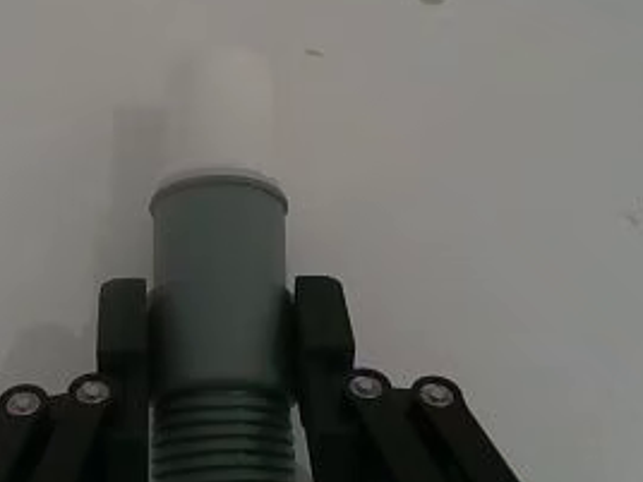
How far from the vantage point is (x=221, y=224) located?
159 mm

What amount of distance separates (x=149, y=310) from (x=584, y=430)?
81mm

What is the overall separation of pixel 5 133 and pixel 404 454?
118 mm

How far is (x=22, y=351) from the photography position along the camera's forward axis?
0.603 feet

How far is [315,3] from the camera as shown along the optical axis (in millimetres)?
208

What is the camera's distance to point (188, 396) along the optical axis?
0.471 feet

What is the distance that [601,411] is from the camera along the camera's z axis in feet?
0.590

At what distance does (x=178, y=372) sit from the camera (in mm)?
144

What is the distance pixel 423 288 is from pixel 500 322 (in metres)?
0.015

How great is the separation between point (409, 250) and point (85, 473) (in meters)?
0.082

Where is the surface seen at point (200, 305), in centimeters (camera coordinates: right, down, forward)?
(-1.9, 1.0, 15.0)

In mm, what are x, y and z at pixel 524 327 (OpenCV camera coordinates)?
(37, 16, 184)

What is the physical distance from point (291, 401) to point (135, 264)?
0.202 ft

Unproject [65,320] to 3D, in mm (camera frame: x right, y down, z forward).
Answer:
(-52, 16, 188)

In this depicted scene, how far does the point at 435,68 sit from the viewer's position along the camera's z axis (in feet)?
0.671

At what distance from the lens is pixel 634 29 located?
0.217 m

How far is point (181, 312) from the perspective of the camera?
15.0 cm

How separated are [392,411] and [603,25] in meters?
0.117
